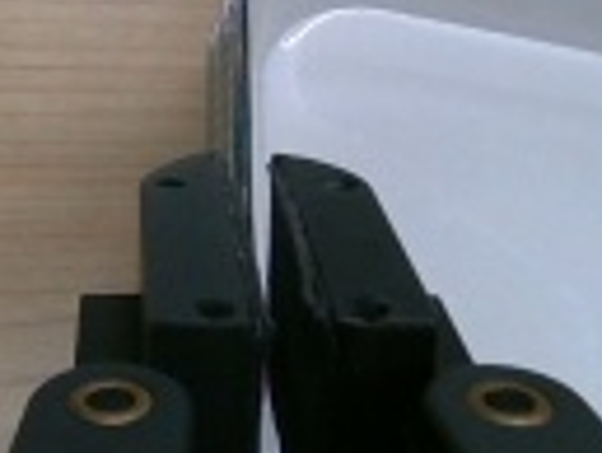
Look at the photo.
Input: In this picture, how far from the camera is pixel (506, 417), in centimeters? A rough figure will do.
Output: About 7 centimeters
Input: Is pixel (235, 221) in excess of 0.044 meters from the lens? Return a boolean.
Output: True
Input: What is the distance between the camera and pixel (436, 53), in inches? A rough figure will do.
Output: About 7 inches
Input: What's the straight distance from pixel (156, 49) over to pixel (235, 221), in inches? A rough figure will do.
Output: About 3 inches
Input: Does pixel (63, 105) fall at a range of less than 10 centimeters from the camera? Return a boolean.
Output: False
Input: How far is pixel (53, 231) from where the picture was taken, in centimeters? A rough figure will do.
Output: About 14 centimeters
